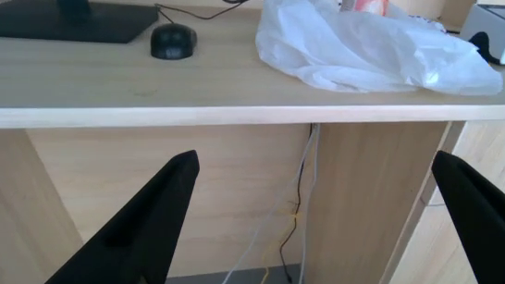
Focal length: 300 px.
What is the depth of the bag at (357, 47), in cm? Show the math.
Actual span ≈ 26.0 cm
Opposite edges: (255, 40), (480, 56)
Span in pixels = √((480 − 255)² + (56 − 40)²) = 226 px
Depth = focal length × actual span / span in pixels = 300 × 26.0 / 226 = 34.5 cm
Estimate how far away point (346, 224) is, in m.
0.718
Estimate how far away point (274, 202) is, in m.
1.025
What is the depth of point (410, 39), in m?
0.258
